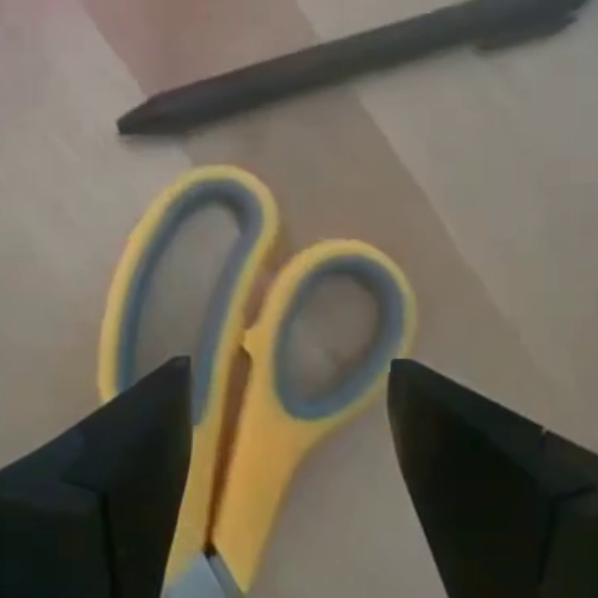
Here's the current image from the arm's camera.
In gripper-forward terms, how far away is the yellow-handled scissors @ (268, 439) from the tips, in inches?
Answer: ~0.5 in
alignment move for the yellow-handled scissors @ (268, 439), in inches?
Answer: left by 0.2 in; down by 0.9 in
